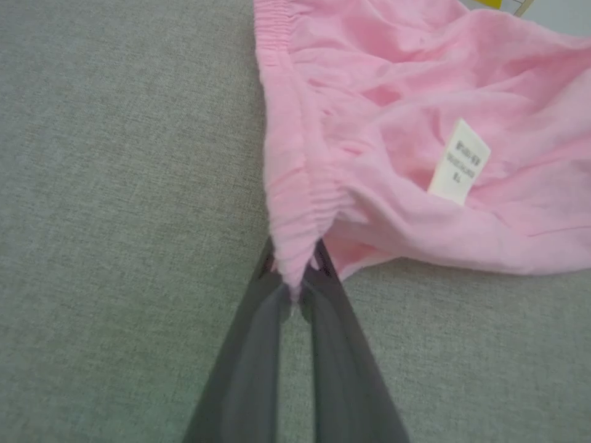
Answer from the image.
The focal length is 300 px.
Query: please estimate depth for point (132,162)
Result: 13.3 cm
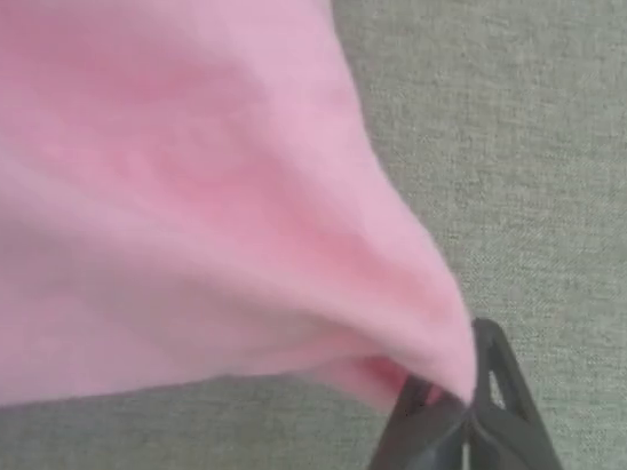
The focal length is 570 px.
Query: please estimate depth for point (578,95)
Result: 14.5 cm
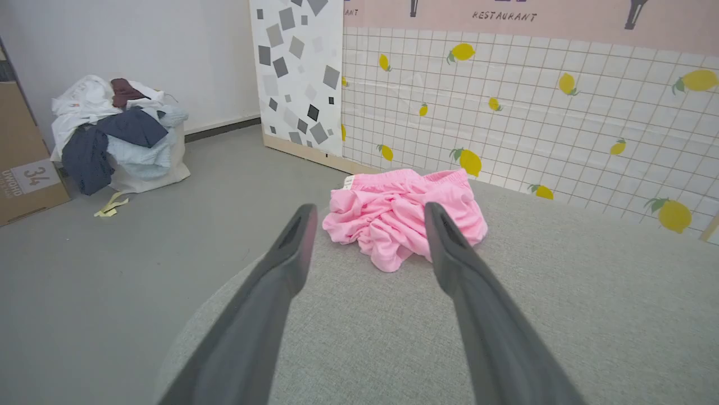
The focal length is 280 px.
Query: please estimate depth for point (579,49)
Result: 71.4 cm
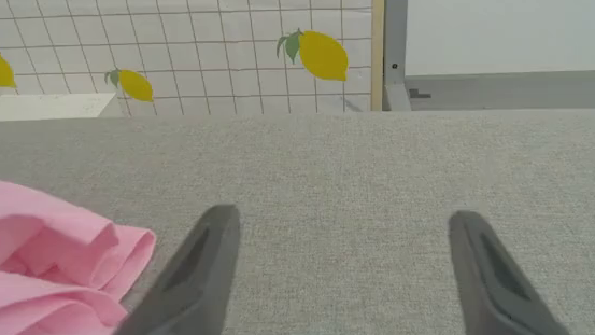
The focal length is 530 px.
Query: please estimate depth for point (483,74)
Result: 105.2 cm
